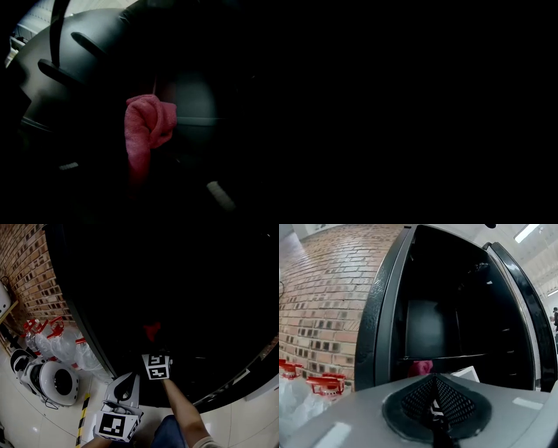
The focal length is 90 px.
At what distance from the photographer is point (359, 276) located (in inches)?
19.12

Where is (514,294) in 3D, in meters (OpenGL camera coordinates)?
(0.287, 0.128, -0.161)

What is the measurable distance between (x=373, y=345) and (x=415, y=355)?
0.299 metres

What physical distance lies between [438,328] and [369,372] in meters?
0.383

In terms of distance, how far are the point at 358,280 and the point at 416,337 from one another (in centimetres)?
52.9

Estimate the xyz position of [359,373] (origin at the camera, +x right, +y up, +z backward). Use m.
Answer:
(-0.077, -0.049, -0.106)

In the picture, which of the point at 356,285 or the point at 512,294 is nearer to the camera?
the point at 512,294

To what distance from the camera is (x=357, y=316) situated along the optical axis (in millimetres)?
435

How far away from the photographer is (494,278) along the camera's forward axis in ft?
0.716

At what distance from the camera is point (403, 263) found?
11.5 centimetres

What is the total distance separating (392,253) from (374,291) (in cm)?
8.2

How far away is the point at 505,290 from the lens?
18.6cm

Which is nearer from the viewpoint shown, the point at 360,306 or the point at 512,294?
the point at 512,294

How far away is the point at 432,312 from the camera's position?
454mm

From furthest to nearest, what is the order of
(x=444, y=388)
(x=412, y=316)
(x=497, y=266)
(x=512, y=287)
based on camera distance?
(x=412, y=316) > (x=497, y=266) > (x=512, y=287) > (x=444, y=388)

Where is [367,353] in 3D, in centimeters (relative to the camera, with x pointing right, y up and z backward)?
(-6.4, -2.2, -10.9)

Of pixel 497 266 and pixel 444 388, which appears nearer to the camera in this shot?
pixel 444 388

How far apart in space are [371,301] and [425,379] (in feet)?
0.360

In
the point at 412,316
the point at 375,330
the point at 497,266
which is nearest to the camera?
the point at 375,330

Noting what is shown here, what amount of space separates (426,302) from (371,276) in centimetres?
41.1

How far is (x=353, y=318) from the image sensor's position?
0.429m

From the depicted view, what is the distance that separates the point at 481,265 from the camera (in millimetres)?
238

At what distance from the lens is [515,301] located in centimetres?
15.9
